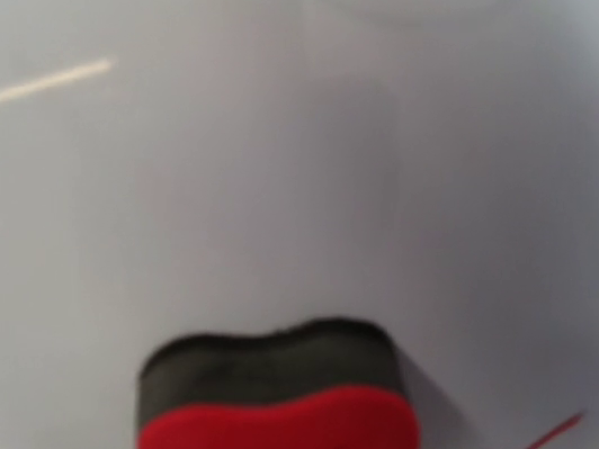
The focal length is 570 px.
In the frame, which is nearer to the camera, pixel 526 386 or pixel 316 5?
pixel 316 5

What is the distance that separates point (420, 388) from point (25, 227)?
0.068 metres

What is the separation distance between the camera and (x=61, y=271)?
78 mm

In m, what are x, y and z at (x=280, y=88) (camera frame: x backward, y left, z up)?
(-0.073, 0.002, 0.018)

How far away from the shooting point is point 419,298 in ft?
0.293

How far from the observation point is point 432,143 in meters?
0.079

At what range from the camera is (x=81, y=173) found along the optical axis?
2.90 inches

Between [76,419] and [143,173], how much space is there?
0.044 m

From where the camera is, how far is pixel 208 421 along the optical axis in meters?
0.071

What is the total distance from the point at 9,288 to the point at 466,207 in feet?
0.226

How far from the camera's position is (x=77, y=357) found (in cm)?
8.3

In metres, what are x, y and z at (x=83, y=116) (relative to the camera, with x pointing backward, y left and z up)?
(-0.071, 0.028, 0.014)

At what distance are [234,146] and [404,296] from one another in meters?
0.035

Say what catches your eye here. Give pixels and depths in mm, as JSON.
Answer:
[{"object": "eraser", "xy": [278, 421], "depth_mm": 71}]

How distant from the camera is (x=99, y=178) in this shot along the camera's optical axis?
0.074 m

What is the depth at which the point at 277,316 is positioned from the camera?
86mm
